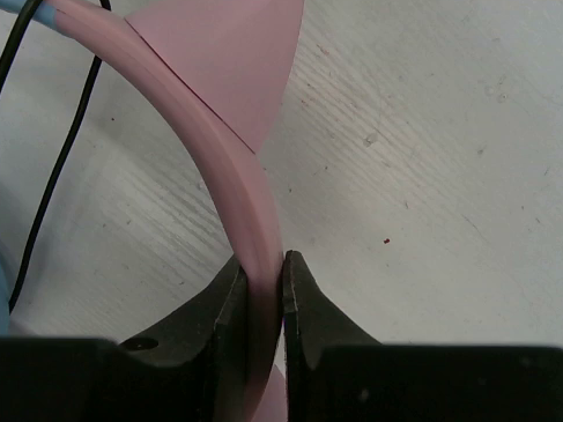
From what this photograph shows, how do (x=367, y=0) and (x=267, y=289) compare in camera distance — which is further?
(x=367, y=0)

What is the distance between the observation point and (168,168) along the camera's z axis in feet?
0.613

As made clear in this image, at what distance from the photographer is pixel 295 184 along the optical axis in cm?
18.9

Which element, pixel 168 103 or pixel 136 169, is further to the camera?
pixel 136 169

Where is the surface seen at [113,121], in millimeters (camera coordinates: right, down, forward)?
(-67, -36, 183)

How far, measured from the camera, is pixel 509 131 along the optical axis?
185 millimetres

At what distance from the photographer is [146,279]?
19.7cm

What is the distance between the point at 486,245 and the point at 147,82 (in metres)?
0.158

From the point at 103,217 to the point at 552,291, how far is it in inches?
7.87

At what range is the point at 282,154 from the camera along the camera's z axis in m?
0.186

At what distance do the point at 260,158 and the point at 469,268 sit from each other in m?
0.104

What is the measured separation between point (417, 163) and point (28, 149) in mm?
160

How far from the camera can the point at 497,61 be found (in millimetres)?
180

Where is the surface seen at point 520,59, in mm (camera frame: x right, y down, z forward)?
(96, -61, 179)

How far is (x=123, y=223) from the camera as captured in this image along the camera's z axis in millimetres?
192

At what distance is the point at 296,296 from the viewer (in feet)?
0.336

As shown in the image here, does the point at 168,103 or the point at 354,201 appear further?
the point at 354,201

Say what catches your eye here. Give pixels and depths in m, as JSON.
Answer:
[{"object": "pink headband", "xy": [247, 205], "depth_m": 0.113}]
